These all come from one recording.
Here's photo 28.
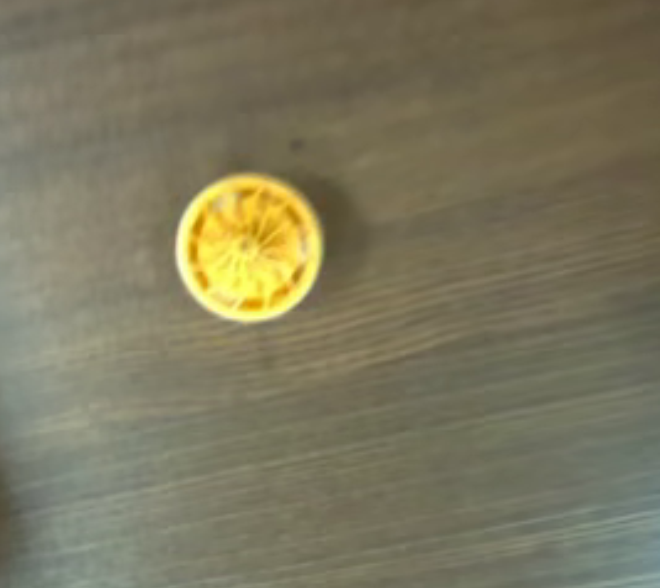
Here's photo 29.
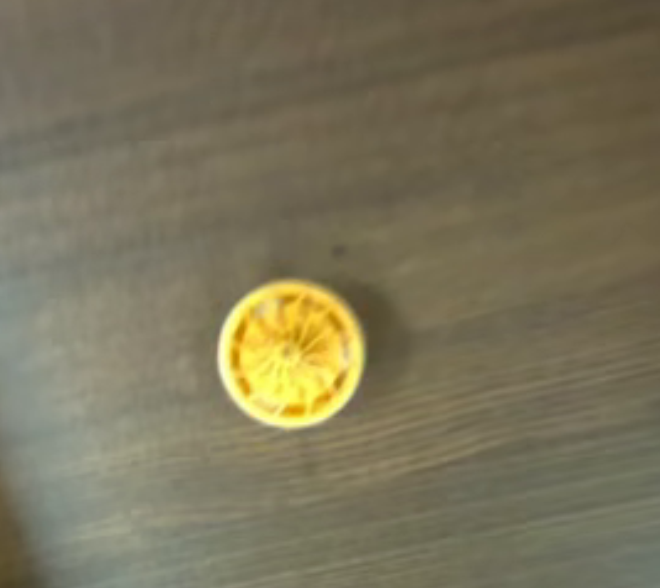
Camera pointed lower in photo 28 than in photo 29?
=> Yes
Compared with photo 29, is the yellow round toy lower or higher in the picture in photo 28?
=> Higher
